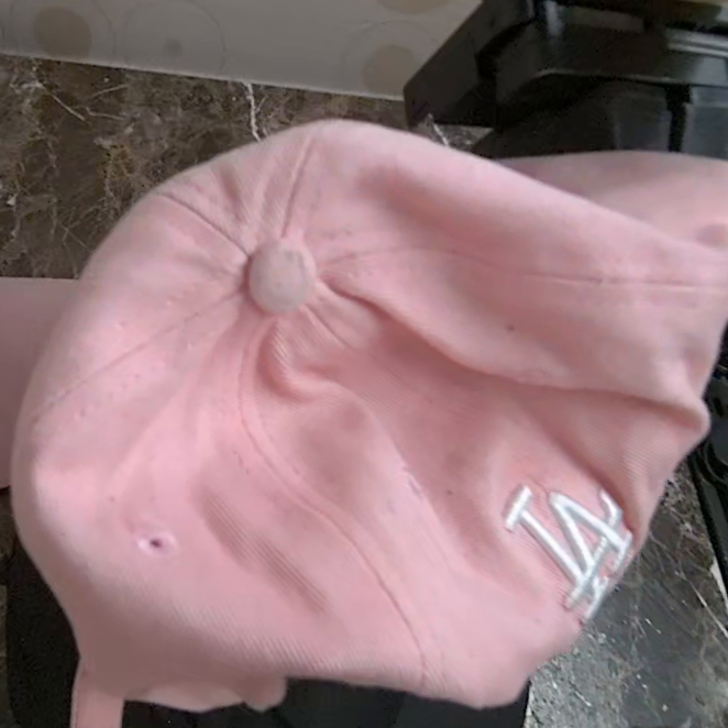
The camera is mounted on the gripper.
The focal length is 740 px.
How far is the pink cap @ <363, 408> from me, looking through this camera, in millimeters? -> 156
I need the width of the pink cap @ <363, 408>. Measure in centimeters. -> 10.7
